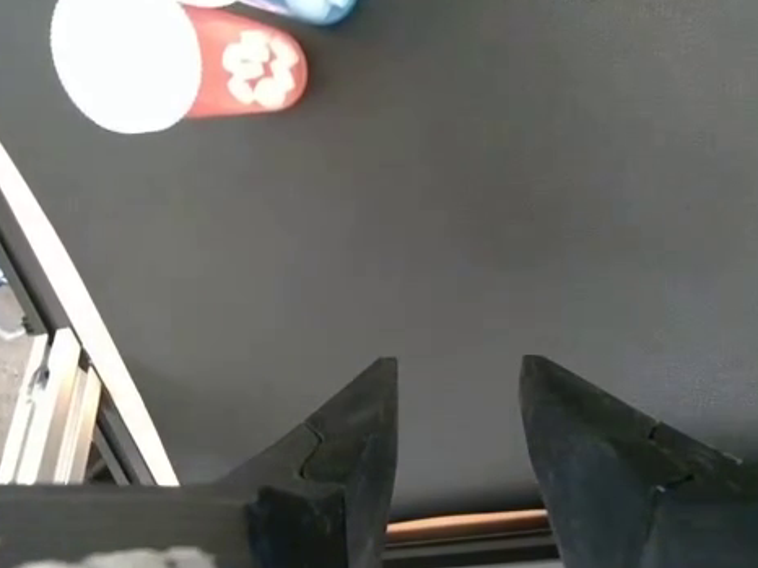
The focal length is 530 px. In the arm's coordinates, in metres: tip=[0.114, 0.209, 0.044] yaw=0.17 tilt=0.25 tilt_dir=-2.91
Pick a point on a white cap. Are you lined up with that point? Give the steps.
White cap: at (124, 41)
Spot straight below the gripper: (487, 284)
Error right in the image: about -0.062 m
Error up in the image: about 0.063 m
Image right, in the arm's axes = (cos(yaw), sin(yaw)) = (cos(0.17), sin(0.17)) = (0.986, 0.169)
Image up, in the arm's axes = (-sin(yaw), cos(yaw)) = (-0.169, 0.986)
Move = error right * image right + error up * image up = -0.062 * (0.986, 0.169) + 0.063 * (-0.169, 0.986) = (-0.072, 0.052) m
Goal = tip + move = (0.114, 0.209) + (-0.072, 0.052) = (0.042, 0.261) m
Length of the move = sqrt((-0.072)^2 + 0.052^2) = 0.089 m
Lined up (within 0.02 m)? 0.089 >= 0.02, so no
